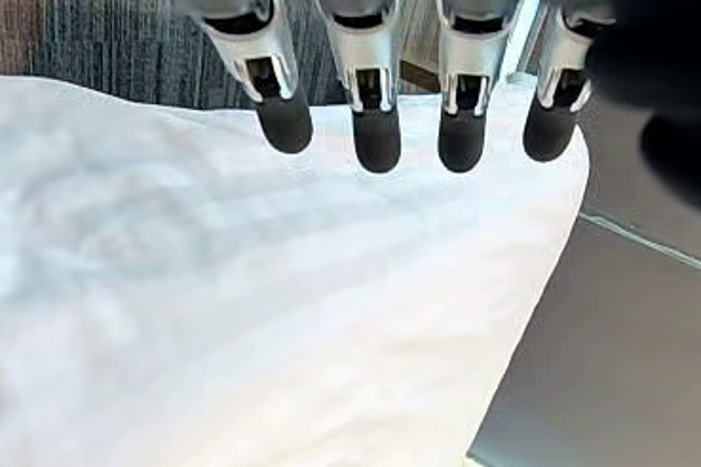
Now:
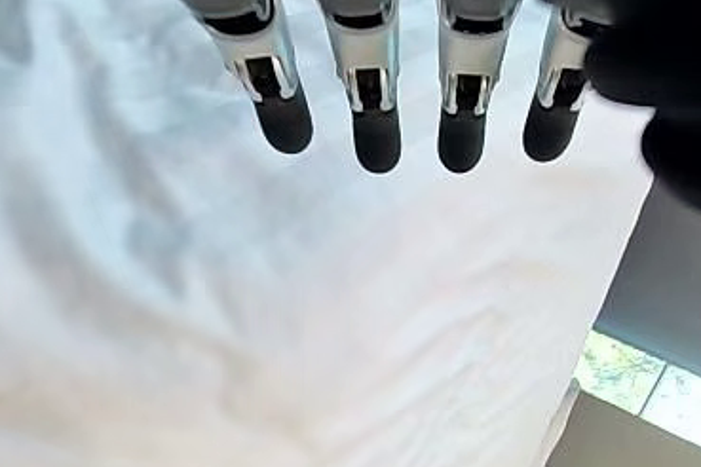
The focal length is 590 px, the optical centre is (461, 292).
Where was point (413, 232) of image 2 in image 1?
[259, 392]
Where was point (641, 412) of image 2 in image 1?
out of view
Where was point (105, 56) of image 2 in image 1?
out of view
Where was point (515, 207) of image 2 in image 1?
[375, 365]
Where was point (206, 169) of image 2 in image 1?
[43, 332]
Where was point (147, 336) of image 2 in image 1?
out of view
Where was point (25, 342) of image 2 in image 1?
out of view
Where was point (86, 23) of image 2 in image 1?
out of view
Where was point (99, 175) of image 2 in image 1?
out of view
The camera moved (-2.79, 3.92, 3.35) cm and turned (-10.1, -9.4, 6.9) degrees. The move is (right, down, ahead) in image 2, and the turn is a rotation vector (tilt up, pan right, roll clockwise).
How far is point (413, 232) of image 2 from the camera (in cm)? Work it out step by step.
Match in image 1: (259, 392)
Lens distortion: small
Corrected for the turn = (259, 392) rotated by (10.1, 9.4, -6.9) degrees = (371, 302)
Shift in y = 302 - 232 = 70 px
Pixels from centre = 302 - 292 = 10 px
Depth = (focal length × move down - pixels from centre × move ahead) / shift = (590 × 3.92 - 10 × 3.35) / 70 = (2312.8 - 33.5) / 70 = 2279.3 / 70 = 32.6 cm
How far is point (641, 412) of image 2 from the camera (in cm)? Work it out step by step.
Match in image 1: out of view, so can't triangulate
Depth ≈ 158.1 cm
